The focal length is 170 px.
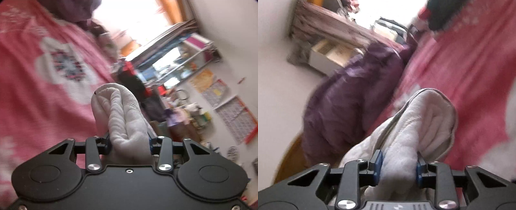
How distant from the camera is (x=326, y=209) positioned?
0.050m

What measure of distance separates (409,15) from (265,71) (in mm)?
2861

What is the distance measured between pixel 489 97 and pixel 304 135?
117.7 centimetres

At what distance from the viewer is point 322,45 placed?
234.7cm

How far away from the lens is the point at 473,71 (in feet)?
0.716

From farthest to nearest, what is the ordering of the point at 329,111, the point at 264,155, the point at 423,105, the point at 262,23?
the point at 262,23 > the point at 264,155 > the point at 329,111 > the point at 423,105

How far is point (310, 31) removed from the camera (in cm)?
247.2

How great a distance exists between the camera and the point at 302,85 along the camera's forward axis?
2.191m

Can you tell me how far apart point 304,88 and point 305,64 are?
0.520 metres

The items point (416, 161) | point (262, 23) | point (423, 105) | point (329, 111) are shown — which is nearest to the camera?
point (416, 161)

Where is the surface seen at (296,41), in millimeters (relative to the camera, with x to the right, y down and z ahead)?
(-1611, -1140, 2623)

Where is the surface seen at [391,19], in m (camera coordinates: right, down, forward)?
(0.079, -1.618, 2.982)

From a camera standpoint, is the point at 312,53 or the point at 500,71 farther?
the point at 312,53

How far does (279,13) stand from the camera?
2046mm

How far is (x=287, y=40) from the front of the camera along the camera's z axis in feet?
8.545

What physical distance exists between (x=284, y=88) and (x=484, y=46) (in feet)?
7.737

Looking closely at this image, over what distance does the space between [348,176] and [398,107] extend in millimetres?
470

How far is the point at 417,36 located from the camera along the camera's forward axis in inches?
38.79

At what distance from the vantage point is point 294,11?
2.292m

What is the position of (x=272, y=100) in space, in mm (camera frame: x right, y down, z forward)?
(-1445, -75, 1822)

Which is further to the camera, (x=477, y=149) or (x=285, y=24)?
(x=285, y=24)

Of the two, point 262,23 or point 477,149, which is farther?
point 262,23

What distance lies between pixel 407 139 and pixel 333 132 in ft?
3.101
